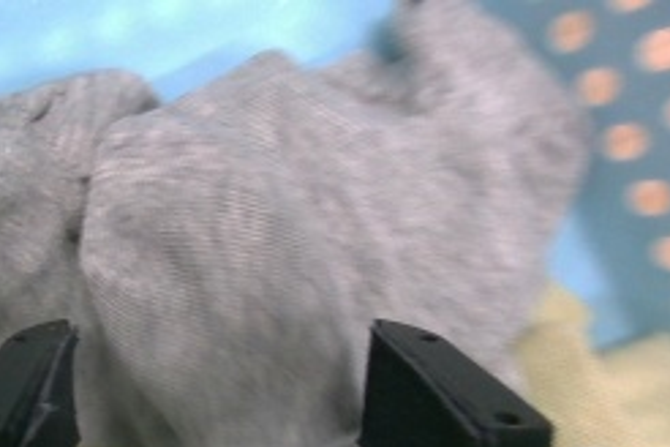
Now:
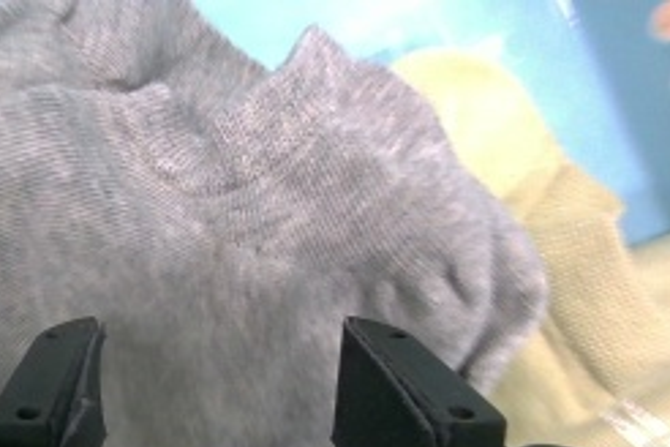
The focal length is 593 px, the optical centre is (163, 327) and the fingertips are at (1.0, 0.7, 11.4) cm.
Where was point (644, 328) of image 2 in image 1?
[612, 437]
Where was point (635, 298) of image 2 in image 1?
[604, 406]
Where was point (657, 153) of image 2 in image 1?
[621, 266]
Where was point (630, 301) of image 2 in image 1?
[598, 409]
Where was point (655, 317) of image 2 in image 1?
[622, 426]
